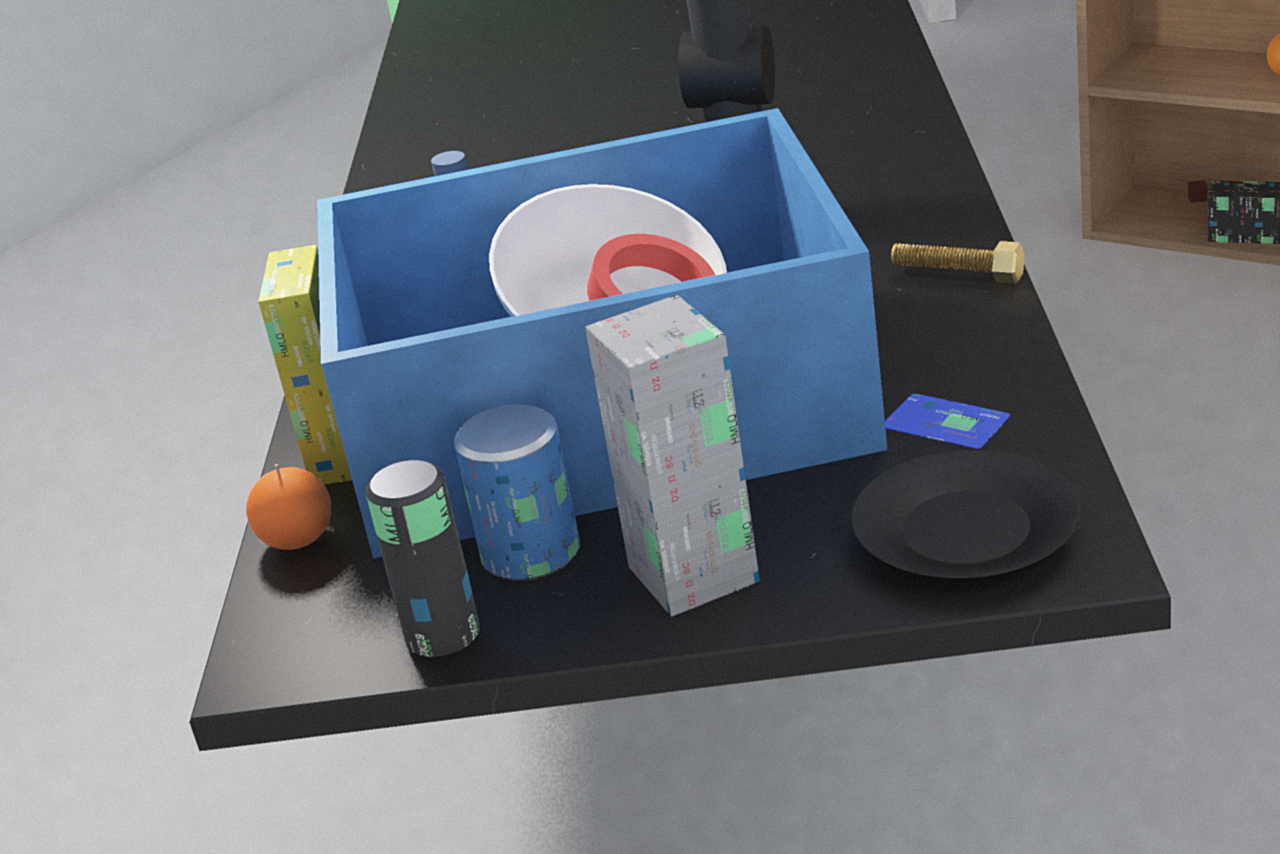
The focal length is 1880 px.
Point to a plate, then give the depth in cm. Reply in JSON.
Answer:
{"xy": [966, 513], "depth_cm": 134.5}

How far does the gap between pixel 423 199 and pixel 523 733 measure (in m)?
0.896

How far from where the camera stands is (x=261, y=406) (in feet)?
10.152

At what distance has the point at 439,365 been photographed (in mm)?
1344

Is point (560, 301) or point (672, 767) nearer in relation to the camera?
point (560, 301)

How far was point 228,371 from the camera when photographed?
3.220m

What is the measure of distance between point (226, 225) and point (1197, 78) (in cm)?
189.3

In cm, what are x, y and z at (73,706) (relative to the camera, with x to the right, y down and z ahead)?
(-74.4, 36.7, 246.3)

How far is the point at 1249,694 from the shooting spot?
215.3 centimetres

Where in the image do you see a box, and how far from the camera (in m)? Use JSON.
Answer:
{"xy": [674, 452], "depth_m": 1.239}

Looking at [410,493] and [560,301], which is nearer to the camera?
[410,493]

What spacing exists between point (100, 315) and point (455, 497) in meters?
2.277

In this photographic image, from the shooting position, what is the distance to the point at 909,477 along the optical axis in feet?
4.523

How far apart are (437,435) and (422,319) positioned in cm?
29.2

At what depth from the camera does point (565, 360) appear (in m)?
1.358

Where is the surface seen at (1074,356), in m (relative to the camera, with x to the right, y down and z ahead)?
(0.660, -0.107, 2.851)

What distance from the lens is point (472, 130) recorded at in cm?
213.8

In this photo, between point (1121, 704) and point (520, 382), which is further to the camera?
point (1121, 704)

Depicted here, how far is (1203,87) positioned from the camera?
2955 millimetres
